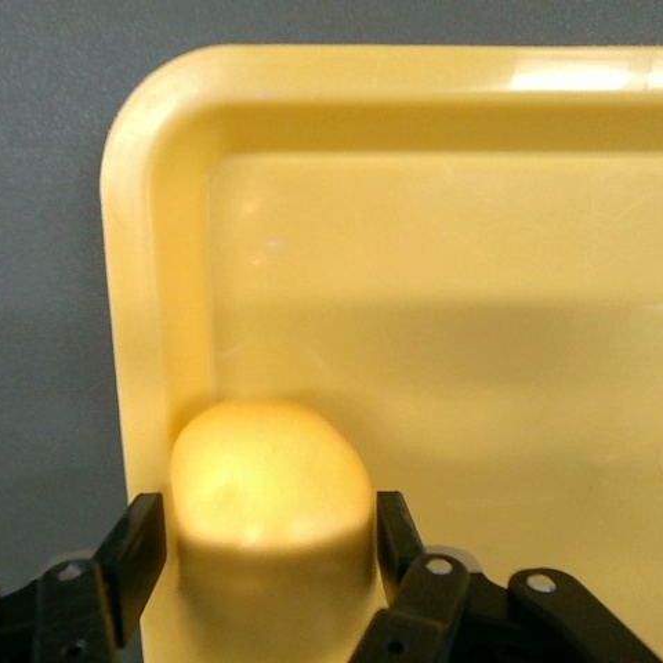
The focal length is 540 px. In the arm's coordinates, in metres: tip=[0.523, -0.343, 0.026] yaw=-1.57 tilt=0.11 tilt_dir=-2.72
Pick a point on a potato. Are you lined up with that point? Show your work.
Potato: pixel (267, 477)
Going straight down, the gripper lands at: (270, 539)
Gap right in the picture ≈ 0.001 m
Gap up in the picture ≈ 0.031 m
Picture right, in the arm's axes = (cos(yaw), sin(yaw)) = (cos(-1.57), sin(-1.57)) = (0.001, -1.000)
Picture up, in the arm's axes = (-sin(yaw), cos(yaw)) = (1.000, 0.001)
Move = gap right × picture right + gap up × picture up = 0.001 × (0.001, -1.000) + 0.031 × (1.000, 0.001) = (0.031, -0.001) m
Target = tip + move = (0.523, -0.343) + (0.031, -0.001) = (0.554, -0.344) m
Length of the move = √(0.031² + (-0.001)²) = 0.031 m
Lined up (within 0.02 m)? 0.031 ≥ 0.02, so no
